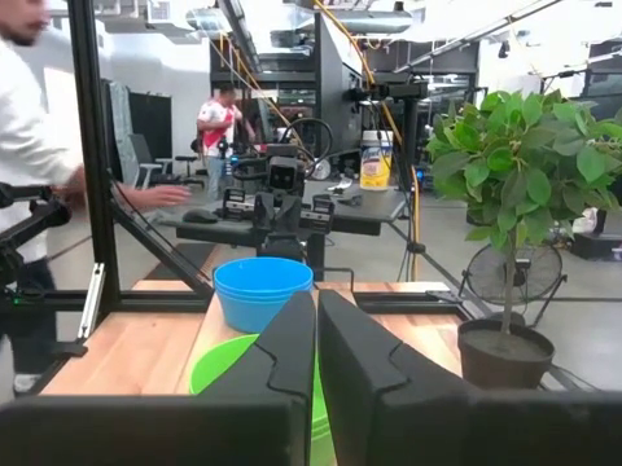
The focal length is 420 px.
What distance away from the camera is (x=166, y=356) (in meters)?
0.689

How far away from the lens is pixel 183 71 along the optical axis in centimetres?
517.5

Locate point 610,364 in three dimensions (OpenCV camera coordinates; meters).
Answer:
(1.571, 0.692, 2.328)

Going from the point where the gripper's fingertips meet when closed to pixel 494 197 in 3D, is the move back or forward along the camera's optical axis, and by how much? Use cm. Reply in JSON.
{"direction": "forward", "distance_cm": 36.7}

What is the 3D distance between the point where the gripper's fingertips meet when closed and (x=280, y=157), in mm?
622

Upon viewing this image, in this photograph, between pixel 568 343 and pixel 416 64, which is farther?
pixel 416 64

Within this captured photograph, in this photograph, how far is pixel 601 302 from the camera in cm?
312.6

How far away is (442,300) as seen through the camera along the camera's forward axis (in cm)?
92.9

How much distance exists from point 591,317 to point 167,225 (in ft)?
9.166

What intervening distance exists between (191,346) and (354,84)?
1009 millimetres

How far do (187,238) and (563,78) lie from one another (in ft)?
16.957

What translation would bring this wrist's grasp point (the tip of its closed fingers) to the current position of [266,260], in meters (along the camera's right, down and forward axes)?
(-0.062, 0.018, 0.447)

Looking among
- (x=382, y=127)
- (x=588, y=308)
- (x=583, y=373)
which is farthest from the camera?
(x=588, y=308)

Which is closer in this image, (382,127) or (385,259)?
(382,127)

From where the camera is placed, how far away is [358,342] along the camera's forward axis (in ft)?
0.251

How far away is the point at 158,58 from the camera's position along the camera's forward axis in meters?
5.127

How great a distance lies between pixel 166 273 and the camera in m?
0.988

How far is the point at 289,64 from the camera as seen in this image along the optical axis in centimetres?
525.7

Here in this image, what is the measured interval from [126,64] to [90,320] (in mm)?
5265

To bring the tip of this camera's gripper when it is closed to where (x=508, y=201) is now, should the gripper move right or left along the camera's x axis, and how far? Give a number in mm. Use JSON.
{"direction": "right", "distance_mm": 208}

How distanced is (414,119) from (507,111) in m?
0.965

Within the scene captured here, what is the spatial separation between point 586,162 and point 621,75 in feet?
17.976

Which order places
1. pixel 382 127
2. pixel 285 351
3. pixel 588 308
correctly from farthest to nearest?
pixel 588 308, pixel 382 127, pixel 285 351

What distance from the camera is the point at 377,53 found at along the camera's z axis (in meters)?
5.490

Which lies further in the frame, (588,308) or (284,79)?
(284,79)

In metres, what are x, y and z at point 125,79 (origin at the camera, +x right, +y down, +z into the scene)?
(-2.352, -1.942, 5.134)

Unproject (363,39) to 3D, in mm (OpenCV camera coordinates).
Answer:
(649, -2439, 5371)
